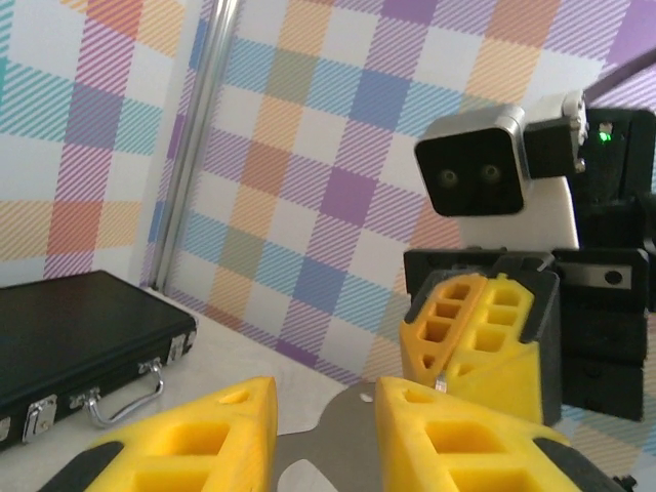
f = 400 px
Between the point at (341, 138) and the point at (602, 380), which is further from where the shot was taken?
point at (341, 138)

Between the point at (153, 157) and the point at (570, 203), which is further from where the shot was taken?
point at (153, 157)

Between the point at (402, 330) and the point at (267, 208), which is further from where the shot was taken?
point at (267, 208)

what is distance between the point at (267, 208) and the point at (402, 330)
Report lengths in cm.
65.6

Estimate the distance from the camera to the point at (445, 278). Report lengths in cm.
17.6

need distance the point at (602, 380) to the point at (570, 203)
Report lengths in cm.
7.4

